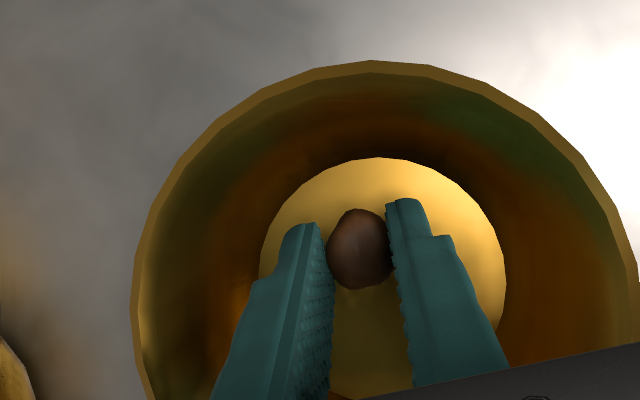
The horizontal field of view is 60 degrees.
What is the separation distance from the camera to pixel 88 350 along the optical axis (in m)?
0.25

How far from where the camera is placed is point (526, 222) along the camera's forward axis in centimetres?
17.9

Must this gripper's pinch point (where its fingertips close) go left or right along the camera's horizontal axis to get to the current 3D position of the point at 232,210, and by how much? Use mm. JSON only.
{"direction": "left", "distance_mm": 42}

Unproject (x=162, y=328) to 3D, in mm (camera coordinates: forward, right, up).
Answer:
(164, -46, -38)

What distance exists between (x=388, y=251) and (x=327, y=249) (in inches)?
0.75

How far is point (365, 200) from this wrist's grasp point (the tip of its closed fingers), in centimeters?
3.3

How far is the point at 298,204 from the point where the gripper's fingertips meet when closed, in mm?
41

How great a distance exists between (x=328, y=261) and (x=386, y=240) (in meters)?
0.02

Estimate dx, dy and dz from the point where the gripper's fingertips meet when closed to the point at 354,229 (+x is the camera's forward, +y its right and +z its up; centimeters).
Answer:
(-1.1, -0.2, 0.6)

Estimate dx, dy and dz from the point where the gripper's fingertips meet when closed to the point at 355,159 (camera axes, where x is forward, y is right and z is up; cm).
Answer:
(2.8, 0.1, 3.0)

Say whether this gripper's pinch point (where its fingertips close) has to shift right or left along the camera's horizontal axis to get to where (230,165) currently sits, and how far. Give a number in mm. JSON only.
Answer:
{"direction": "left", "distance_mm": 40}

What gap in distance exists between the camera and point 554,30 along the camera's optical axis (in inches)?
8.52

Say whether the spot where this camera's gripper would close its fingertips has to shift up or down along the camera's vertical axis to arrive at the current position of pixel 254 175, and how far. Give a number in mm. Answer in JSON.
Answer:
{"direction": "up", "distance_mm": 23}

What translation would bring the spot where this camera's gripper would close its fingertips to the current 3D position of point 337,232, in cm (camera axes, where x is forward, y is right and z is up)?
(-1.0, -0.8, 0.5)

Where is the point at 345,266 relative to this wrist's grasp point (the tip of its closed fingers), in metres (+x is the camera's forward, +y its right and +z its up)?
(-0.010, -0.005, -0.006)

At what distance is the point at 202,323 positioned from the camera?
0.599 ft

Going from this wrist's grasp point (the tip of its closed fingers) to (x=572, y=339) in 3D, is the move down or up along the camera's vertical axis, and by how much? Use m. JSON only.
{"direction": "down", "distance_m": 0.025}

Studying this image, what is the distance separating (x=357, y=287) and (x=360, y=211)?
24 millimetres

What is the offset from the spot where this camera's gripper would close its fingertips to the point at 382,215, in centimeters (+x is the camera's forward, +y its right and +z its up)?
(2.8, 1.1, 0.9)

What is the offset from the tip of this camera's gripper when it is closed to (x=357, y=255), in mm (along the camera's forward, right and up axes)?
(-11, -1, -3)
